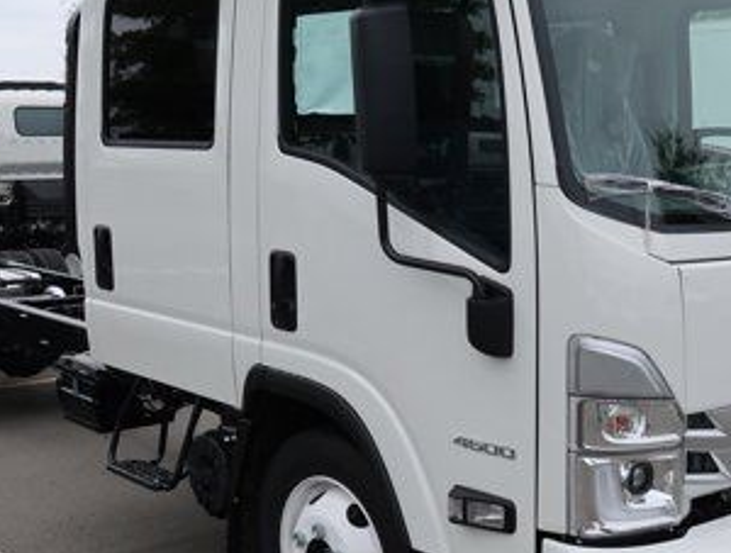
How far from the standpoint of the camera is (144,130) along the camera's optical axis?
458cm

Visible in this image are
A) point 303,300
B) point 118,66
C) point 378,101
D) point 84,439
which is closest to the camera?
point 378,101

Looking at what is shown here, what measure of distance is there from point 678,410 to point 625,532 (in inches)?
13.5

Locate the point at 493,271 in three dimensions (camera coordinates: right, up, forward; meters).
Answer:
(0.34, 0.01, 3.14)

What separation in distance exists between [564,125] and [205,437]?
210 cm

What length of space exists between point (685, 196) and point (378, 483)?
126cm

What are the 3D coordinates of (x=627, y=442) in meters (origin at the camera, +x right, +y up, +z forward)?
(0.67, -0.42, 2.99)

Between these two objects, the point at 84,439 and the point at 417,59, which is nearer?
the point at 417,59

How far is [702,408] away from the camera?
3.05 m

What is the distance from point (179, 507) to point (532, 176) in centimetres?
366

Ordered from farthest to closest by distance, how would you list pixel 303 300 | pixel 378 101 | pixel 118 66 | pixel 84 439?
pixel 84 439, pixel 118 66, pixel 303 300, pixel 378 101

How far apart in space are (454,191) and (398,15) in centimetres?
53

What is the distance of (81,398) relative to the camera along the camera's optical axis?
5.46 meters

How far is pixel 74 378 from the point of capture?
18.1 ft

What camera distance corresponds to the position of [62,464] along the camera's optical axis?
7.10 metres

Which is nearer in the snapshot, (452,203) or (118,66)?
(452,203)

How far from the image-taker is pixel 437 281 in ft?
10.8

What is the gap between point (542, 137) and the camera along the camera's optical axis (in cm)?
301

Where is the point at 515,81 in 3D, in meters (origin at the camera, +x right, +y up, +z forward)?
(0.39, 0.50, 3.05)

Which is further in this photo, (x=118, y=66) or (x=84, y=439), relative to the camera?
(x=84, y=439)

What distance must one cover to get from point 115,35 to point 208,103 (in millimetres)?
788

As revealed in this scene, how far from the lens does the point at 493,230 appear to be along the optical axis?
3160mm

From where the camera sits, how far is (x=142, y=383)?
5.10m
